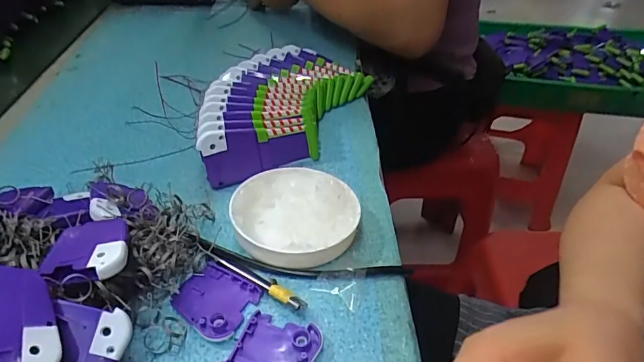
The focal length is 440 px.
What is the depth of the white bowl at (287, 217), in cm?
37.6
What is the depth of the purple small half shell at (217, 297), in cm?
32.8
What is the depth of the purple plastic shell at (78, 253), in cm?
30.4
